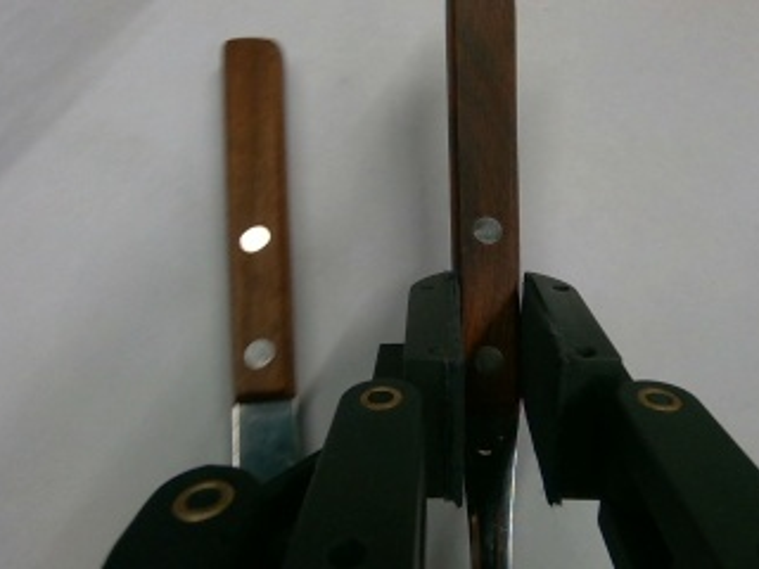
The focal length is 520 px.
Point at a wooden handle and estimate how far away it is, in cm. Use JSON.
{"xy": [252, 62], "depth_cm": 13.8}
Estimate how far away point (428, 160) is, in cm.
14.5
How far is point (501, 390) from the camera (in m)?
0.091
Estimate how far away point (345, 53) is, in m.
0.156
